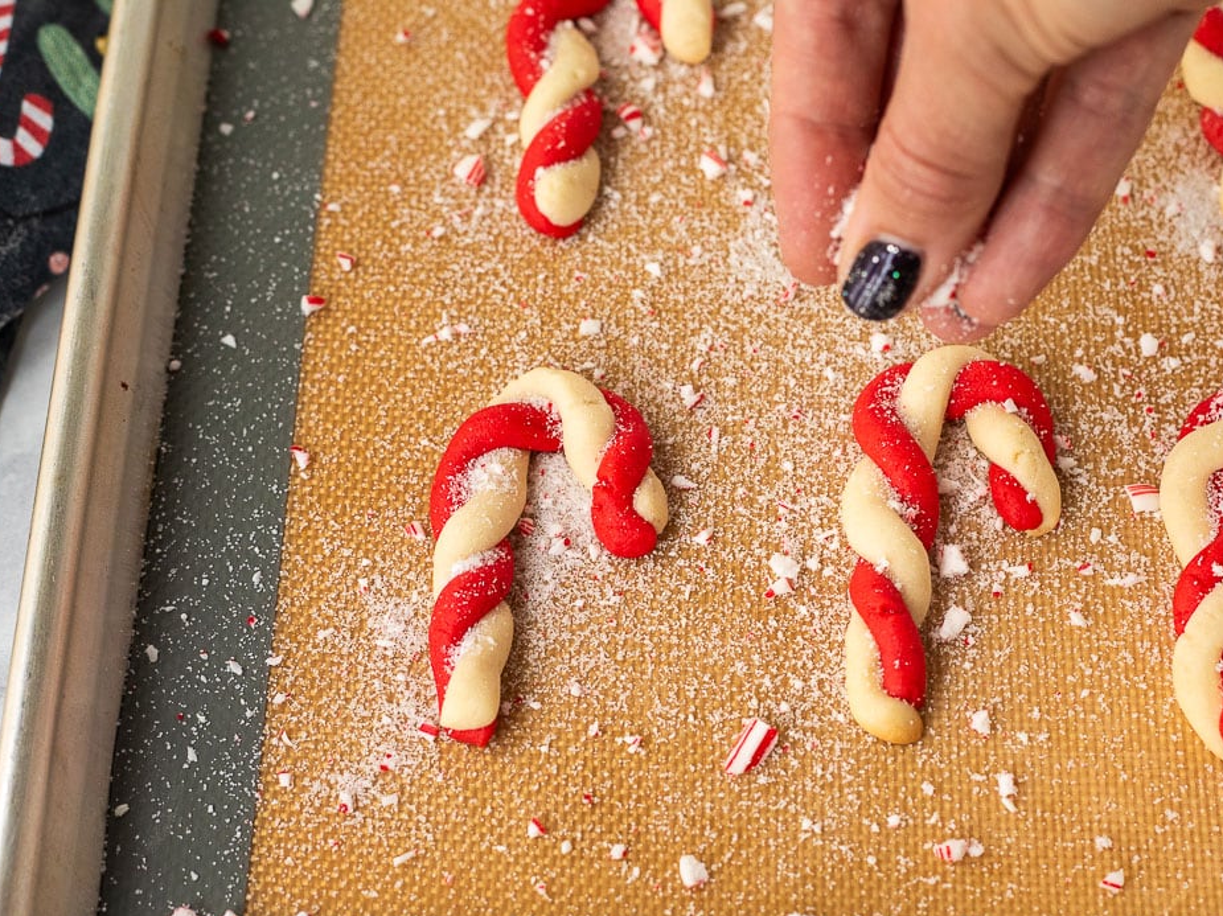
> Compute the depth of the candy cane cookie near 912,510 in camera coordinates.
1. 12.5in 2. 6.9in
1
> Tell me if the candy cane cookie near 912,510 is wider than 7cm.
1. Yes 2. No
2
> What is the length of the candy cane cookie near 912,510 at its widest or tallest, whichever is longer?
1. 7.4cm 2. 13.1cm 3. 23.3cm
1
